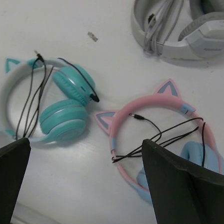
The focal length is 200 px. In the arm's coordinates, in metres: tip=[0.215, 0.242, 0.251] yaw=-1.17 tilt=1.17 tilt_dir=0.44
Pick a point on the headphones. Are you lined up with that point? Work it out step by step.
Headphones: pixel (64, 117)
Going straight down, the gripper lands at: (103, 164)
Gap right in the image ≈ -0.058 m
Gap up in the image ≈ 0.070 m
Image right, in the arm's axes = (cos(yaw), sin(yaw)) = (cos(-1.17), sin(-1.17)) = (0.390, -0.921)
Image up, in the arm's axes = (-sin(yaw), cos(yaw)) = (0.921, 0.390)
Move = gap right * image right + gap up * image up = -0.058 * (0.390, -0.921) + 0.070 * (0.921, 0.390) = (0.042, 0.081) m
Target = tip + move = (0.215, 0.242) + (0.042, 0.081) = (0.257, 0.323) m
Length of the move = sqrt(0.042^2 + 0.081^2) = 0.091 m
Lined up (within 0.02 m)? 0.091 >= 0.02, so no
